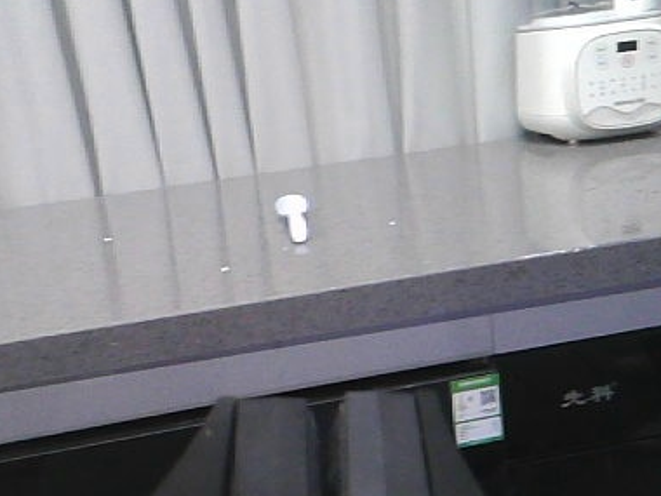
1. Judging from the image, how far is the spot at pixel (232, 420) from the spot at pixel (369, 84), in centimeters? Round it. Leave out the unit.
124
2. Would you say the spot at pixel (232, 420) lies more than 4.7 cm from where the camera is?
yep
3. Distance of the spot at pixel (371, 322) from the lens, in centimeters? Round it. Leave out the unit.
74
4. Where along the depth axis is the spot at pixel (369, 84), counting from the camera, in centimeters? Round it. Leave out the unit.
132
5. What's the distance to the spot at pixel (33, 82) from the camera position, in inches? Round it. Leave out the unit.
50
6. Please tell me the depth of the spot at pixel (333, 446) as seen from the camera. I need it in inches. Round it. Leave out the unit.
4
